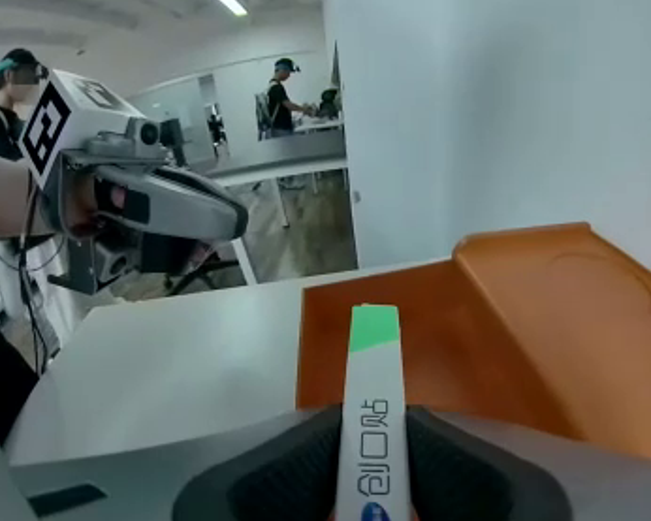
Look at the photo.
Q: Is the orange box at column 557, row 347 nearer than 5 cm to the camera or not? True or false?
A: false
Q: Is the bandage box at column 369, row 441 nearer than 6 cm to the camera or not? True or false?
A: false
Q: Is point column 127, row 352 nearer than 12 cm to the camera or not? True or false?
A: false
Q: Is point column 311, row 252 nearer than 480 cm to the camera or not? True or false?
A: true
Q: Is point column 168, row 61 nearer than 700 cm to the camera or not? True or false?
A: true
